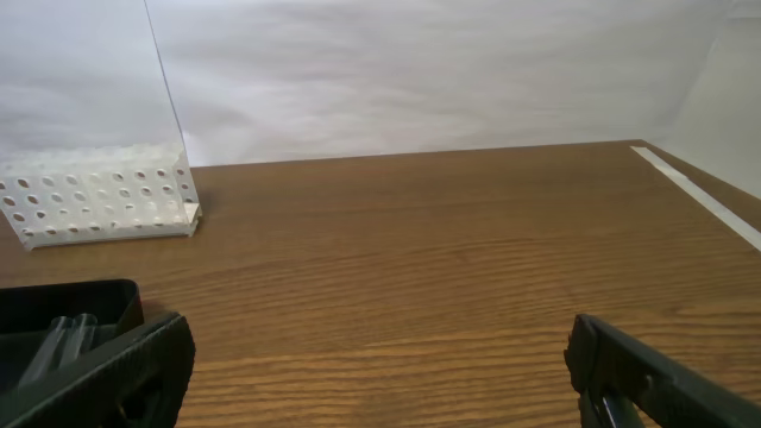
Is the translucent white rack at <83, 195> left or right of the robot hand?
Left
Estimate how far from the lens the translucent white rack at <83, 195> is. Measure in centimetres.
Approx. 41 centimetres
